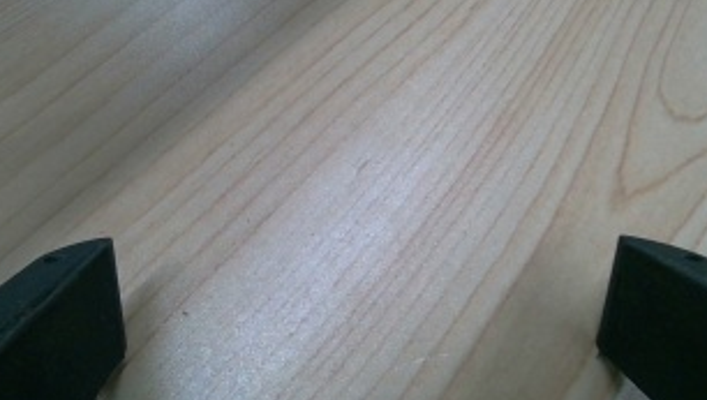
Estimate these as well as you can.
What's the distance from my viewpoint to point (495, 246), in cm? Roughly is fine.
I'd estimate 12 centimetres.

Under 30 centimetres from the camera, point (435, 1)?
yes

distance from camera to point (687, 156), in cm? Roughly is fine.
I'd estimate 13 centimetres.

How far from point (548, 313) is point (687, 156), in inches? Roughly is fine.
About 2 inches.

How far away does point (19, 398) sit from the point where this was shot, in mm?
58 millimetres or so.

